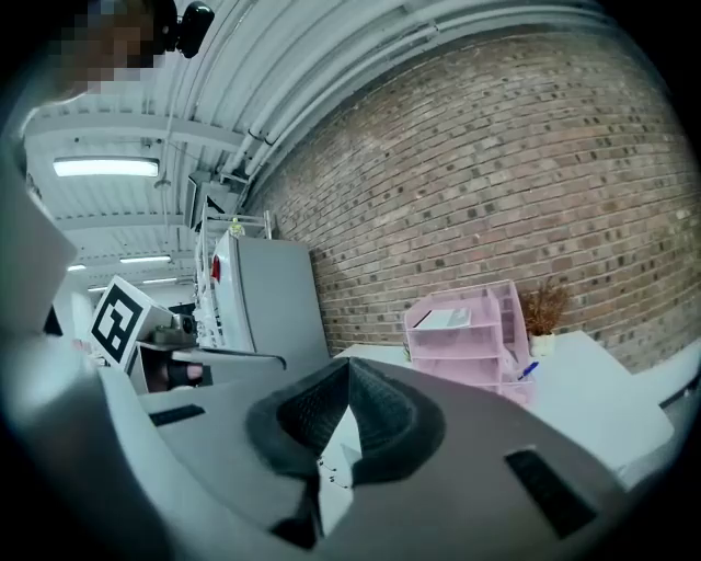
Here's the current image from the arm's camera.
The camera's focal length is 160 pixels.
Input: Checking: how far is the pink desk organizer from my camera right now? Roughly is fine. Use a full sentence. If it isn't there, say "null".
Output: Along the camera's viewing axis, the pink desk organizer is 33 centimetres out.
Input: Say whether pixel (502, 252) is located less than 20 centimetres from the camera that shot this. Answer yes or no.
Output: No
Input: Which one's nearer, pixel (372, 262) or pixel (417, 308)? Use a full sentence.
Output: Between pixel (372, 262) and pixel (417, 308), the one more in the foreground is pixel (417, 308).
